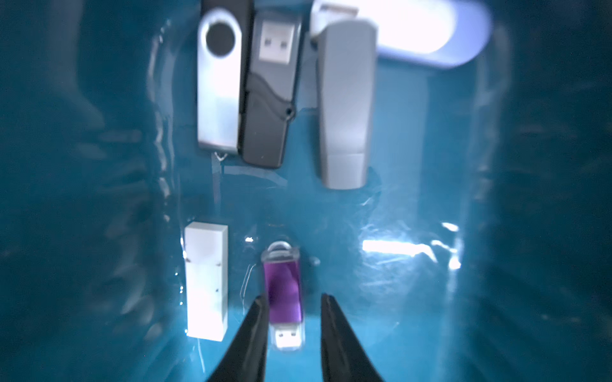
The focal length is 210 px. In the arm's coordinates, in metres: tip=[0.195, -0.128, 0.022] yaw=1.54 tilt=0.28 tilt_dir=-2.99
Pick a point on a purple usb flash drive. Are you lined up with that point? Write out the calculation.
Purple usb flash drive: pixel (281, 256)
Going straight down, the gripper lands at: (298, 301)
Error right in the image ≈ -0.008 m
Error up in the image ≈ 0.020 m
Image right, in the arm's axes = (cos(yaw), sin(yaw)) = (cos(1.54), sin(1.54)) = (0.031, 1.000)
Image up, in the arm's axes = (-sin(yaw), cos(yaw)) = (-1.000, 0.031)
Move = error right * image right + error up * image up = -0.008 * (0.031, 1.000) + 0.020 * (-1.000, 0.031) = (-0.020, -0.007) m
New position = tip + move = (0.195, -0.128) + (-0.020, -0.007) = (0.175, -0.135) m
Length of the move = sqrt((-0.020)^2 + (-0.007)^2) = 0.021 m
Lined up (within 0.02 m)? 0.021 >= 0.02, so no
